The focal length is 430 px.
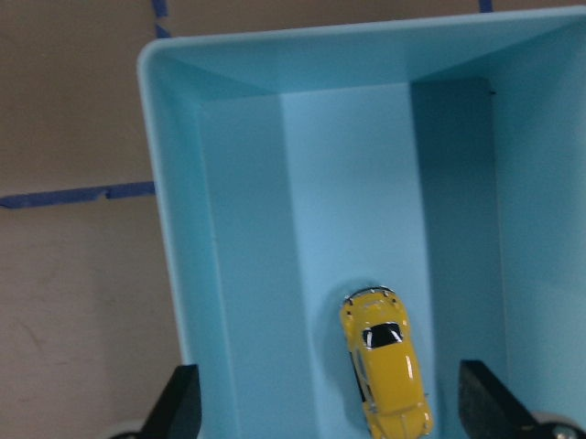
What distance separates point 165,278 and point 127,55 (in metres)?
0.16

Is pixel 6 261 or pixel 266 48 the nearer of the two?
pixel 266 48

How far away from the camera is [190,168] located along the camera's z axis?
0.28 m

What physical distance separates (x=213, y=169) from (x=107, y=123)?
0.08 metres

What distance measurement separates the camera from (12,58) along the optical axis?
29.8cm

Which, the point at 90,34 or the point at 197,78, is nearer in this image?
the point at 197,78

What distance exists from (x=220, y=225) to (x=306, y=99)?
0.370 feet

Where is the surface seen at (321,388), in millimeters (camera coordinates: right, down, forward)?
(21, 132, 334)

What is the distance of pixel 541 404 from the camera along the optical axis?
1.026 feet

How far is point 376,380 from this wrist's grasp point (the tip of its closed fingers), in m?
0.15

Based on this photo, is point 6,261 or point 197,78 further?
point 6,261

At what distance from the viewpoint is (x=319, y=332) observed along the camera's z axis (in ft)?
1.08

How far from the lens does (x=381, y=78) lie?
0.983ft

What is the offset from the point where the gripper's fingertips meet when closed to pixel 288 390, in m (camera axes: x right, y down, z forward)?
(-0.016, 0.075, 0.172)

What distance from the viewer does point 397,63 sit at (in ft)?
0.89

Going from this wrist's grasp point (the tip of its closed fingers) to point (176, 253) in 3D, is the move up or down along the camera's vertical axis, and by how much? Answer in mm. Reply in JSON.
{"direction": "up", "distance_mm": 40}

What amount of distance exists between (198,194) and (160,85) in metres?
0.08

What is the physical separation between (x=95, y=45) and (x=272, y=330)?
0.24 metres

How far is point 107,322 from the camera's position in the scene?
12.60 inches

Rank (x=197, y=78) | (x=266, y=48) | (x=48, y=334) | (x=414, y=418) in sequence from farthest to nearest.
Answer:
(x=48, y=334) > (x=414, y=418) > (x=197, y=78) > (x=266, y=48)

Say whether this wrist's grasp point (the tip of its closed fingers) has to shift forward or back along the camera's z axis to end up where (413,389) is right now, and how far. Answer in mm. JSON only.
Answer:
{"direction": "forward", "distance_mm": 133}

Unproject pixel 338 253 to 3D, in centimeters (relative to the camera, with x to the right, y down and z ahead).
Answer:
(3.3, 2.6, 32.5)

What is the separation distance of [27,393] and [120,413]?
0.07 m

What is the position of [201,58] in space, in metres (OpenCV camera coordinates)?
(-0.049, -0.086, 0.225)

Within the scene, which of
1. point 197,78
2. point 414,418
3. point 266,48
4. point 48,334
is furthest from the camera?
point 48,334

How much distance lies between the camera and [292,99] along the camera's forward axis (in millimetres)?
312

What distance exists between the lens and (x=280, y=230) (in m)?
0.32
